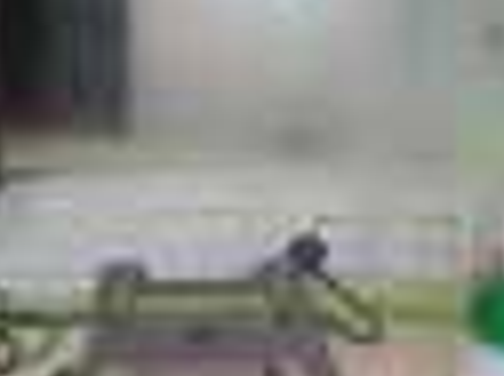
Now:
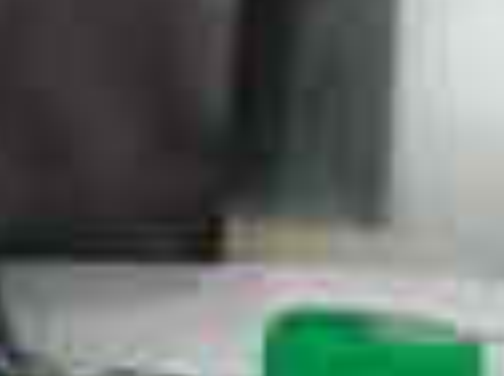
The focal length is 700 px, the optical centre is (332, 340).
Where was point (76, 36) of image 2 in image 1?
out of view
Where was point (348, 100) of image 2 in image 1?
[89, 37]
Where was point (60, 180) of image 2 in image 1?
out of view
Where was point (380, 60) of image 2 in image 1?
[114, 1]
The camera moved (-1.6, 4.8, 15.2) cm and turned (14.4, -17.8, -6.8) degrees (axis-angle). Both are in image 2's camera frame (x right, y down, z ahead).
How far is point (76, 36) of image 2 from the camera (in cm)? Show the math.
Same point in image 1: out of view, so can't triangulate
Depth by eye: about 43.7 cm
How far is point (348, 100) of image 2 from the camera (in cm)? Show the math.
Same point in image 1: (89, 37)
Lens distortion: too large to triangulate
Depth by eye: about 51.7 cm
